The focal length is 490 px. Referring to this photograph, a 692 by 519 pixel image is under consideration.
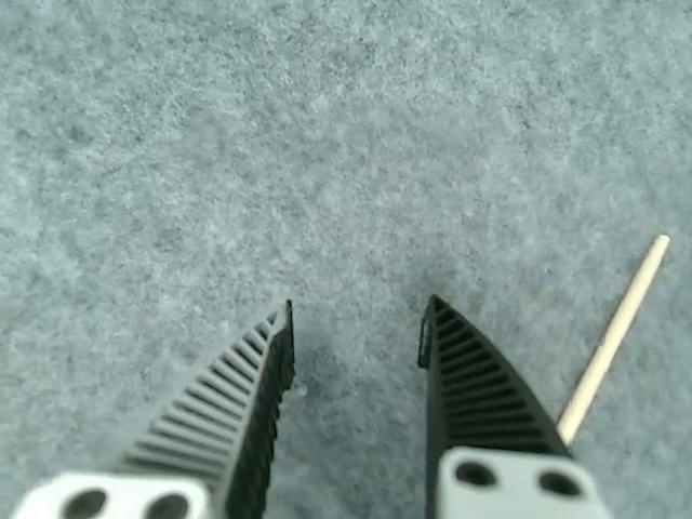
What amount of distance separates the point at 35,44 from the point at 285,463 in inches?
5.65

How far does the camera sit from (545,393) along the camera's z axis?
0.174m

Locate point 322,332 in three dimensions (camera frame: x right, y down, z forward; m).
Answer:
(-0.007, 0.023, 0.155)

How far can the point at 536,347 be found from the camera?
175 mm

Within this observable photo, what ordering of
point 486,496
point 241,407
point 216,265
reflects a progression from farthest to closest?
point 216,265 > point 241,407 > point 486,496

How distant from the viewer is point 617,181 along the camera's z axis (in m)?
0.196

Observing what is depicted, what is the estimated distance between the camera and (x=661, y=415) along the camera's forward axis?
0.187 metres

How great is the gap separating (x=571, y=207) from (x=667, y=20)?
0.108 m

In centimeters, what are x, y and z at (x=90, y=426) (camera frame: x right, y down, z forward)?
(-6.9, 4.5, 13.4)

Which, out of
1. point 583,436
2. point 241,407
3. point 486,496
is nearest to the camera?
point 486,496

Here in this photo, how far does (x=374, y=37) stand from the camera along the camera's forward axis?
0.173 meters

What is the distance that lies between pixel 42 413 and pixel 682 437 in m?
0.221

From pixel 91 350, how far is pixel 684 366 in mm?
213

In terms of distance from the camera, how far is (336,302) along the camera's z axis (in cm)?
15.7

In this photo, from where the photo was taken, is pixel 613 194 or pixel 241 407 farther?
pixel 613 194

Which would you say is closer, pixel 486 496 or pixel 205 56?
pixel 486 496

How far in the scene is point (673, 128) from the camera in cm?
20.8

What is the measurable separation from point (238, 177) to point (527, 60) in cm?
12.3

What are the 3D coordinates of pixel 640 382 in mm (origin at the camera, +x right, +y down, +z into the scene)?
(113, 46, 186)

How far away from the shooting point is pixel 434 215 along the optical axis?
17.1cm

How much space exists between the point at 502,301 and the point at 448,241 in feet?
0.095

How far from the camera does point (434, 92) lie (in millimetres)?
177
